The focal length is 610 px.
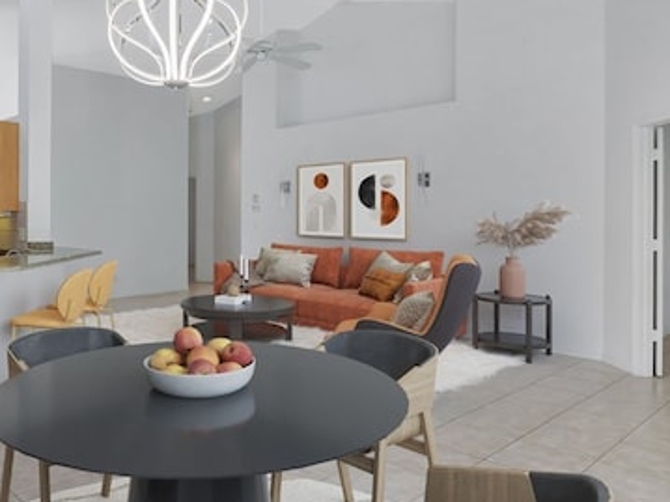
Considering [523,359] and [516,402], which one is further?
[523,359]

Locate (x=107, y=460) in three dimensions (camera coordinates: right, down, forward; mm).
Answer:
(-449, 412, 1155)

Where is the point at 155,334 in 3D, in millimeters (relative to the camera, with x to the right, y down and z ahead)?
(-1808, 846, 5928)

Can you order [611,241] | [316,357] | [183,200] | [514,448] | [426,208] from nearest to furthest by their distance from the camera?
[316,357] < [514,448] < [611,241] < [426,208] < [183,200]

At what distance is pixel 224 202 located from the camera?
11.4 metres

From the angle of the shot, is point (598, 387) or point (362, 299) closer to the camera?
point (598, 387)

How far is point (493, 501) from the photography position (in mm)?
1498

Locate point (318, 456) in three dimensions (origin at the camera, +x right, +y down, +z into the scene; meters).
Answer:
(-0.04, 0.41, 1.26)

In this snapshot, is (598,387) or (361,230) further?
(361,230)

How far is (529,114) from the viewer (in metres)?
5.97

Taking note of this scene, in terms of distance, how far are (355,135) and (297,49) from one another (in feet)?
6.28

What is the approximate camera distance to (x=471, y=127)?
6.31 m

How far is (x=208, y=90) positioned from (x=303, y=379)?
8883 millimetres

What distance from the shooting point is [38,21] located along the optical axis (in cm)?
438

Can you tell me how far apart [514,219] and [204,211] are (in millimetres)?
6880

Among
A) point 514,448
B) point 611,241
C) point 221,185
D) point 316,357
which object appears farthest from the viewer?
point 221,185

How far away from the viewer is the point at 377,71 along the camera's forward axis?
7137 mm

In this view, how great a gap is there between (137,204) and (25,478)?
20.6 ft

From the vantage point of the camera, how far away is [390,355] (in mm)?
2580

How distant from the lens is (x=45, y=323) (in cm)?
335

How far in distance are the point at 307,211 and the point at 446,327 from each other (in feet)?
13.2

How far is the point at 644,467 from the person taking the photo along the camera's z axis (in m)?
3.40

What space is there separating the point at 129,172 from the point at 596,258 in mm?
6054
